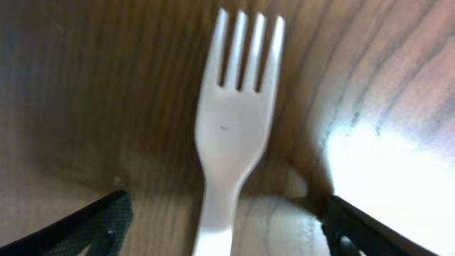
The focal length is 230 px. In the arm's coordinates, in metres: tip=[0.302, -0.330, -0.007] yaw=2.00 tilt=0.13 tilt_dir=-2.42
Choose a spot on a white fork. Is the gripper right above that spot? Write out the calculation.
White fork: at (234, 116)
Where the gripper would land: (225, 206)
Gap right in the image ≈ 0.004 m
Gap up in the image ≈ 0.039 m
Image right, in the arm's axes = (cos(yaw), sin(yaw)) = (cos(2.00), sin(2.00)) = (-0.416, 0.909)
Image up, in the arm's axes = (-sin(yaw), cos(yaw)) = (-0.909, -0.416)
Move = gap right * image right + gap up * image up = 0.004 * (-0.416, 0.909) + 0.039 * (-0.909, -0.416) = (-0.037, -0.013) m
Goal = tip + move = (0.302, -0.330) + (-0.037, -0.013) = (0.265, -0.343) m
Distance to move = sqrt((-0.037)^2 + (-0.013)^2) = 0.039 m
Lined up (within 0.02 m)? 0.039 >= 0.02, so no
